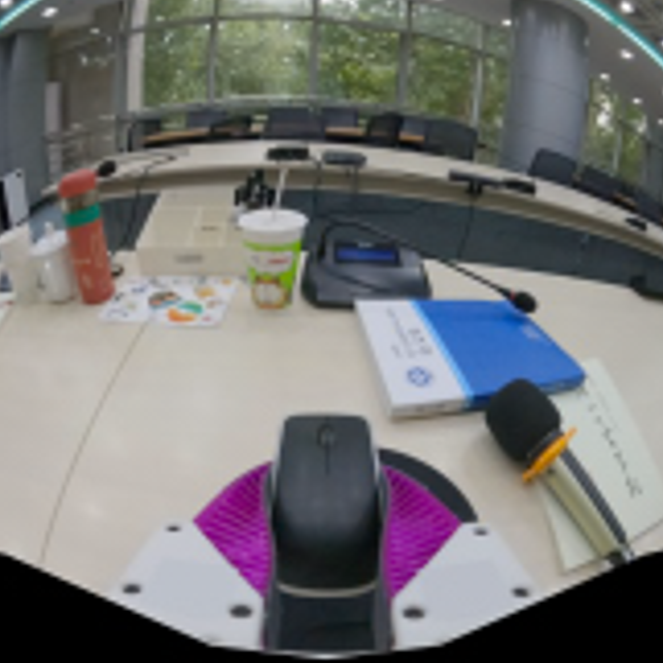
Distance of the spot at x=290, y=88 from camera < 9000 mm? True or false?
true

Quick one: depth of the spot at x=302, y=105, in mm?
4381 mm

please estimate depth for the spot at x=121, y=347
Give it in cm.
43.1 cm

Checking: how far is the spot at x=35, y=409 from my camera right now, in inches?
12.6 in

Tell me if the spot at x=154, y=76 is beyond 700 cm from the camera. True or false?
false

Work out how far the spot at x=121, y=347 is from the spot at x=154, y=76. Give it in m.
5.421 m

